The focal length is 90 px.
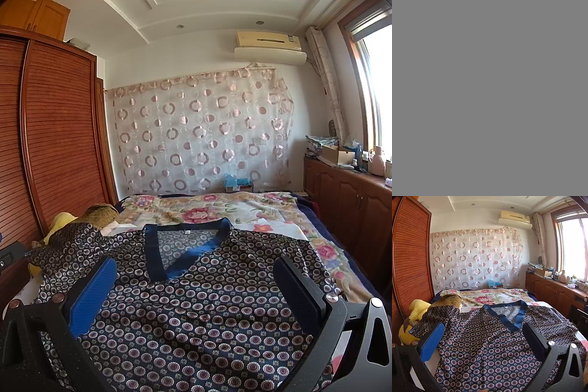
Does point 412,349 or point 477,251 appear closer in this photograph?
point 412,349

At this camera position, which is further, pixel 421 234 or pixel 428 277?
pixel 428 277

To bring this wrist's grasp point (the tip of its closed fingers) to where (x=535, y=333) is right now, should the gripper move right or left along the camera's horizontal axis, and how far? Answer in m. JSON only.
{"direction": "right", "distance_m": 0.056}

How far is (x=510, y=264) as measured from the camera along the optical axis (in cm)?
204.1

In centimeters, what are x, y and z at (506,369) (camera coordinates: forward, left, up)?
(17.7, -4.8, -18.9)

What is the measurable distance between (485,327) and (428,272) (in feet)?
3.730

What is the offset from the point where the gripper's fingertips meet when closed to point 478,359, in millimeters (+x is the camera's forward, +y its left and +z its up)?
(68, 17, -132)

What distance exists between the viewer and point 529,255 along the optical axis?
203.7 cm

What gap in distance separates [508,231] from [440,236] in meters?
1.543

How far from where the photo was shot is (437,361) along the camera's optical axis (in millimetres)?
179

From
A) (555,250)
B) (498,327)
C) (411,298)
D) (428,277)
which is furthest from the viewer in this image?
(555,250)

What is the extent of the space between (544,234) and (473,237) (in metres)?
1.634

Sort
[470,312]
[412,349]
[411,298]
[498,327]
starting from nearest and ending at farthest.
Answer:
[412,349] → [498,327] → [470,312] → [411,298]

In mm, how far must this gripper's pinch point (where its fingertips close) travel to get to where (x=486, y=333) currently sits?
192

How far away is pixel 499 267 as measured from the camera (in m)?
2.045

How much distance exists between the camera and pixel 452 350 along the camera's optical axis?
0.214m

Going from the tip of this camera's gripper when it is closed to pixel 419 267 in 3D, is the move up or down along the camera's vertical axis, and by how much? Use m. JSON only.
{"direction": "up", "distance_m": 0.353}

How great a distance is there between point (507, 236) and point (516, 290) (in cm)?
130.9

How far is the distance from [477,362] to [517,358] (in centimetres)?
11.1

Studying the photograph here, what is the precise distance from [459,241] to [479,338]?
2.037m

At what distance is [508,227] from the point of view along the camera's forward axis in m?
1.749

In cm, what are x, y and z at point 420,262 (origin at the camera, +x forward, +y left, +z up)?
(81.6, 79.8, 38.5)

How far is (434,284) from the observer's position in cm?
193.0

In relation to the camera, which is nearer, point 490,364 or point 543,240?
point 490,364

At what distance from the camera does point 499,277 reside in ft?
6.949

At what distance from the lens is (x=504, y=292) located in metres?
1.440

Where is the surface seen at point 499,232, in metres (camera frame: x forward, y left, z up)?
(1.771, -0.254, 1.402)
